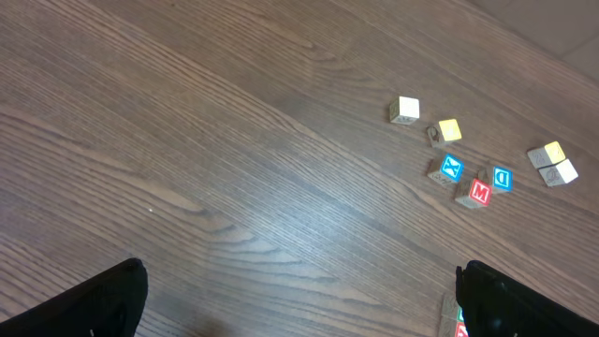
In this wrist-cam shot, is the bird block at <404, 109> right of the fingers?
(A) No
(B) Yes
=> B
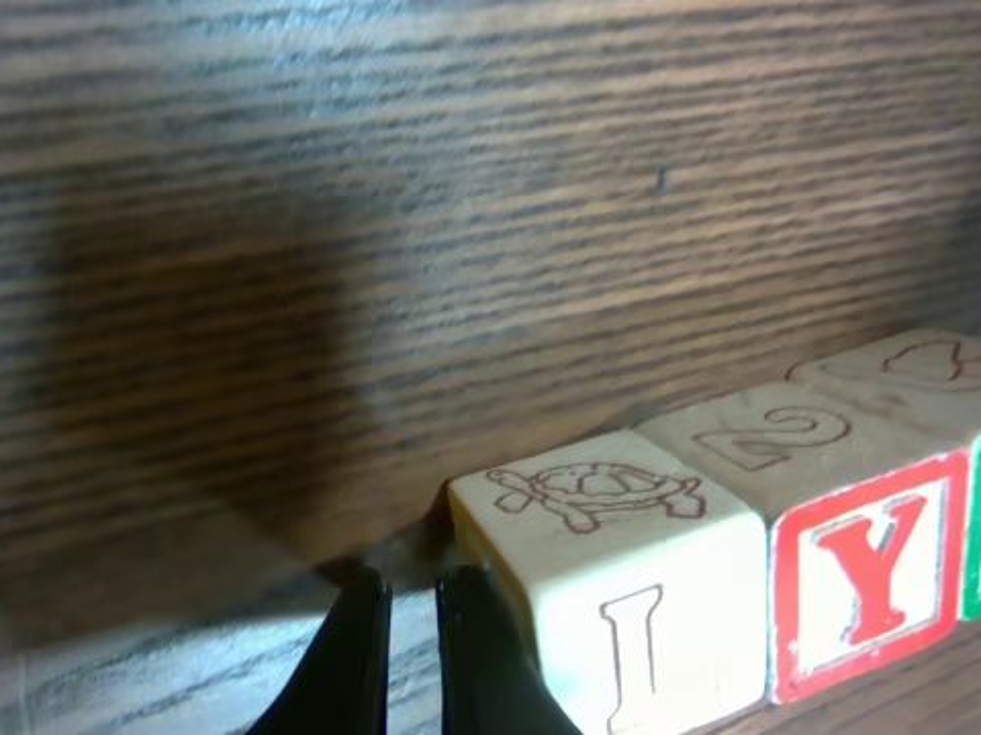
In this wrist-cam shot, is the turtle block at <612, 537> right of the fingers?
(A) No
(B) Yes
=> B
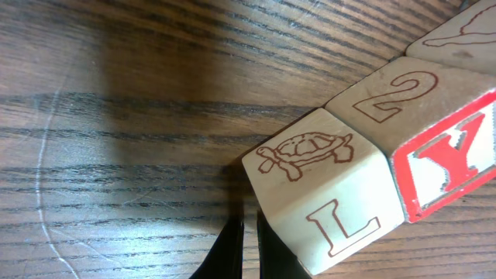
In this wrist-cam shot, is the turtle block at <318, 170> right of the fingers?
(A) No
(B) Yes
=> B
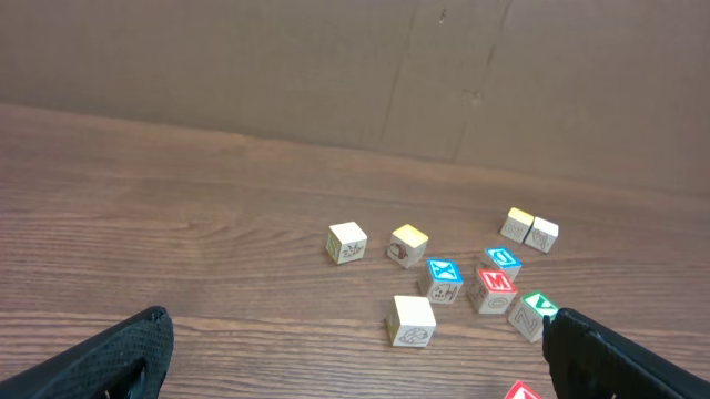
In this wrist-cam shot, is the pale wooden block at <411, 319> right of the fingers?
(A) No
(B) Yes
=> B
